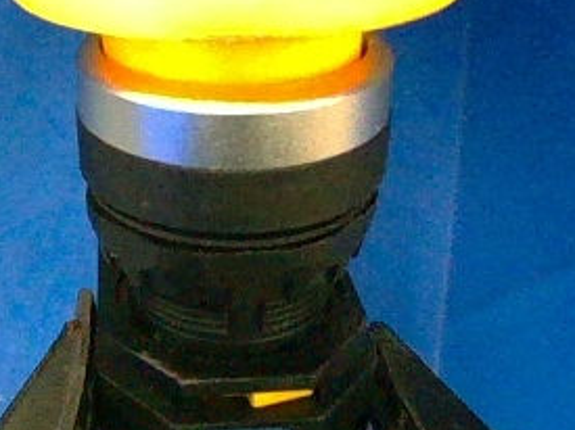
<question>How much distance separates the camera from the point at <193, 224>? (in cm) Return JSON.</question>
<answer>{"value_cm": 7.2}</answer>
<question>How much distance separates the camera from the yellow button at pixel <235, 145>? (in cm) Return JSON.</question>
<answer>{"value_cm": 6.9}</answer>
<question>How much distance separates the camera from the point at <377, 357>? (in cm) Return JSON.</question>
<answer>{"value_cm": 9.0}</answer>
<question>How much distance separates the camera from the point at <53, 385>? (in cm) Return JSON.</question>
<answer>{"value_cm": 8.0}</answer>
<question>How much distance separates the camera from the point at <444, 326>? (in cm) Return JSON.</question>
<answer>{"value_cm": 39.7}</answer>
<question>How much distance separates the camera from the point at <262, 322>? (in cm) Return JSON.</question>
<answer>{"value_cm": 8.0}</answer>
